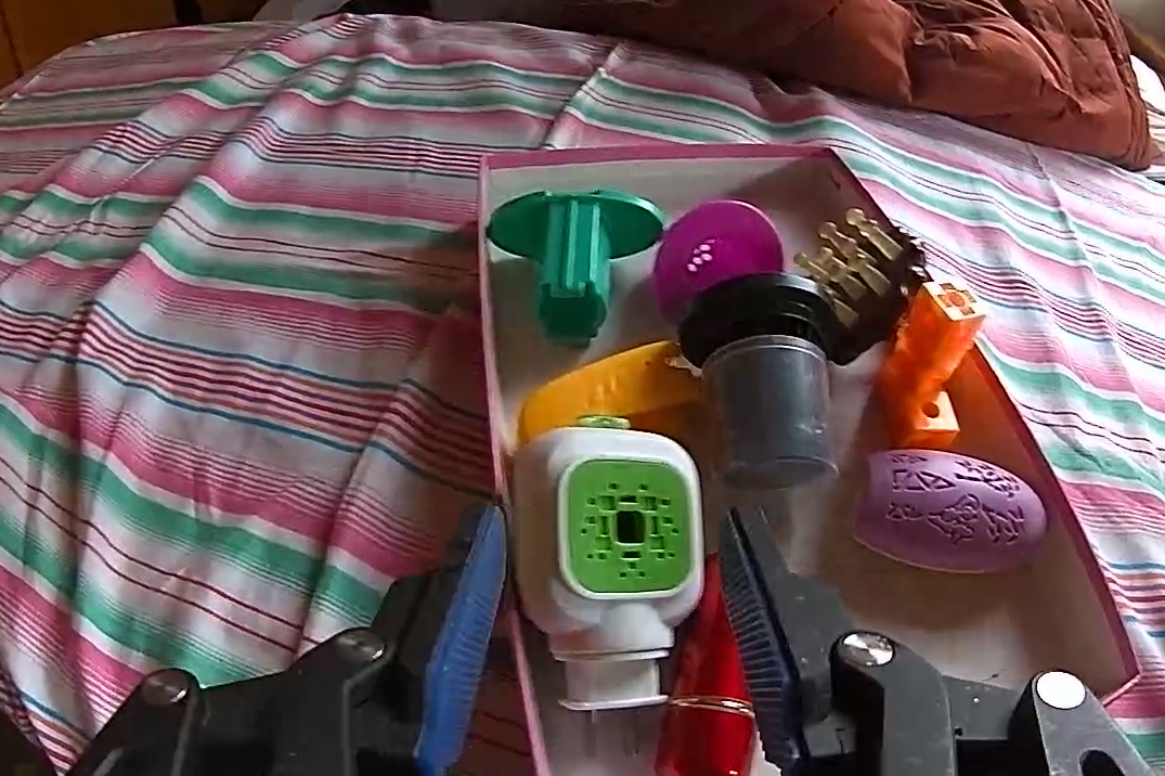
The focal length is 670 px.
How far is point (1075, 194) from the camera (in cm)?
41.5
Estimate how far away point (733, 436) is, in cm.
20.0
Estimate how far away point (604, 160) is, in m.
0.319
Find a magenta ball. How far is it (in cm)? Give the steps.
Pixel: (716, 254)
Opposite edges: (651, 284), (771, 220)
Apparent size = sqrt((771 - 651)**2 + (284 - 220)**2) = 136 px
Actual size ~ 5.5 cm
Depth = focal length * actual size / apparent size = 670 * 5.5 / 136 = 27.1 cm
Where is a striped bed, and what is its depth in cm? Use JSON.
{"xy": [201, 281], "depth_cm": 28.8}
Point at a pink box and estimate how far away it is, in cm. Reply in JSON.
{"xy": [1081, 563], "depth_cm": 17.7}
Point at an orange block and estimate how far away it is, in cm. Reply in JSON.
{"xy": [928, 362], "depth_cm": 22.1}
